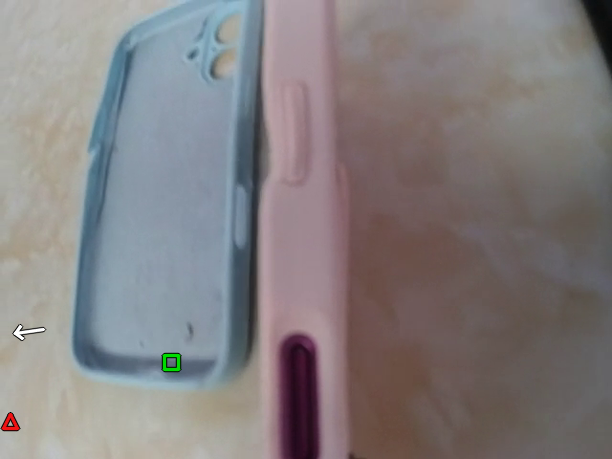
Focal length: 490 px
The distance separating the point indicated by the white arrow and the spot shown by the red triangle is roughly 4.1 cm.
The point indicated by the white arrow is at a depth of 20.6 cm.
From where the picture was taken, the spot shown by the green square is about 16.0 cm away.
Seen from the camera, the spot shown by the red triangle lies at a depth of 19.4 cm.
